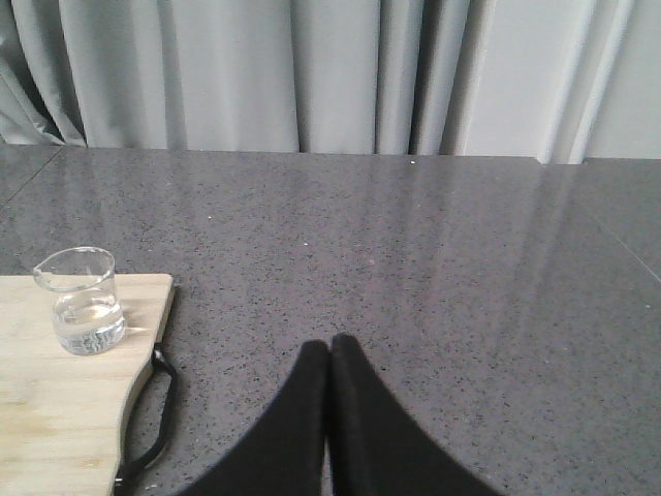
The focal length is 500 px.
The z-distance from the camera to the surface at (x=509, y=58) is 677 mm.
The z-distance from the camera to the surface at (x=329, y=277) is 476 mm.
The z-distance from the camera to the surface at (x=93, y=396) is 322 mm.
The z-distance from the camera to the surface at (x=129, y=193) is 596 mm.
The z-distance from the camera to the surface at (x=281, y=345) is 394 mm.
The z-distance from the camera to the surface at (x=417, y=398) is 357 mm.
Along the camera's viewing axis, the surface at (x=213, y=427) is 328 mm out.
